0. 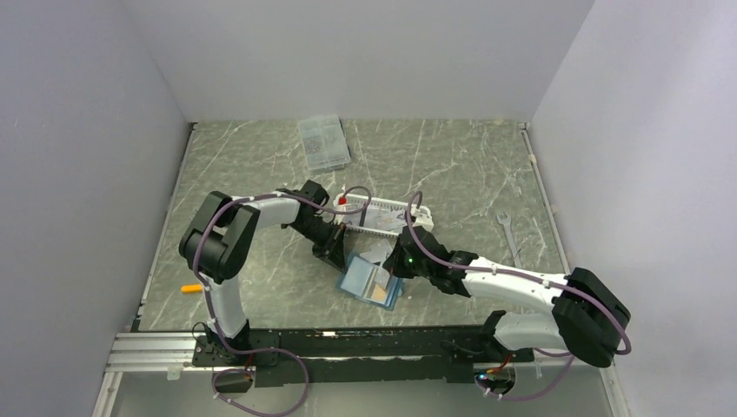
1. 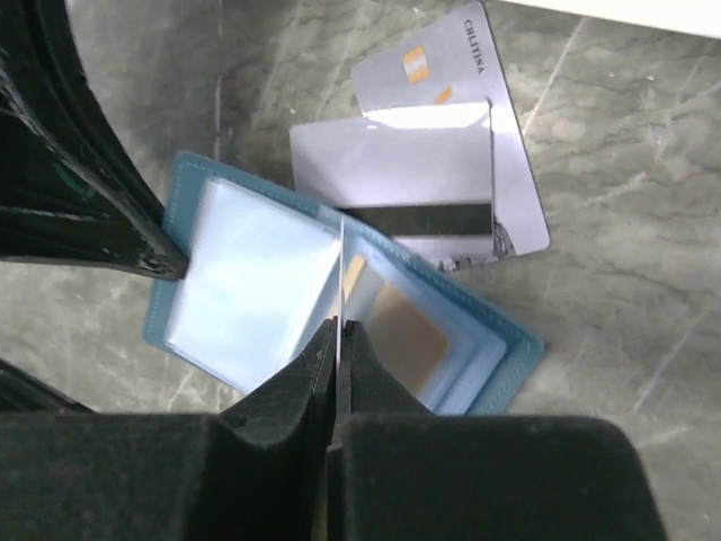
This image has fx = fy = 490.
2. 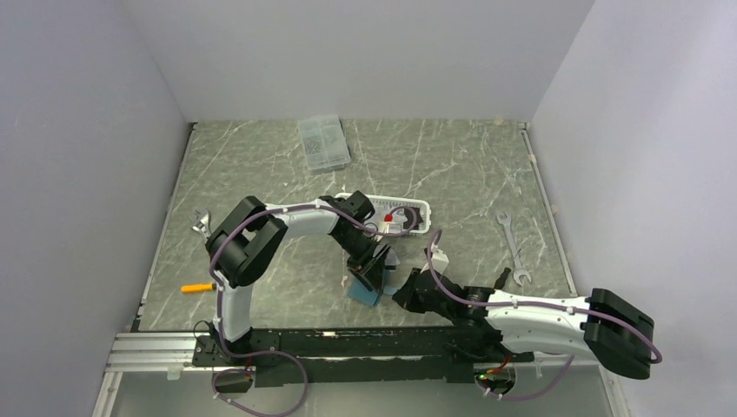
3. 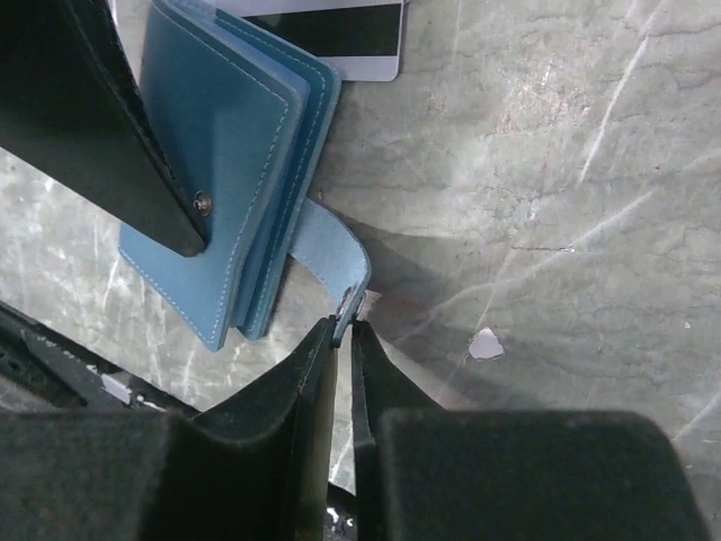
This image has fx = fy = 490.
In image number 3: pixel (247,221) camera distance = 6.1 inches
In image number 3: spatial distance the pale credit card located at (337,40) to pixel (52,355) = 11.3 inches
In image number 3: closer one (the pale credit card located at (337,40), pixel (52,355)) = the pale credit card located at (337,40)
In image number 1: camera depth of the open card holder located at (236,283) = 8.3 inches
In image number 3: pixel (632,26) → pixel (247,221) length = 4.4 inches
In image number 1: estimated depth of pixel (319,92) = 7.8 inches
